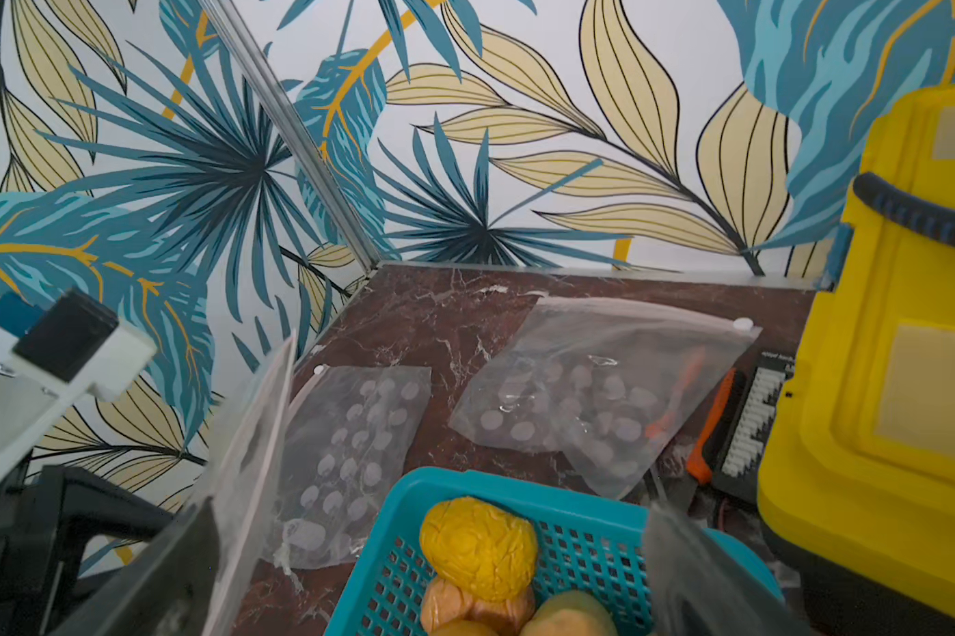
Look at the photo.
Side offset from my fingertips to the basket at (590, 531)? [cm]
Approximately 10.9 centimetres right.
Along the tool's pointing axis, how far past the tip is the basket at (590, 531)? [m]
Looks like 0.139 metres.
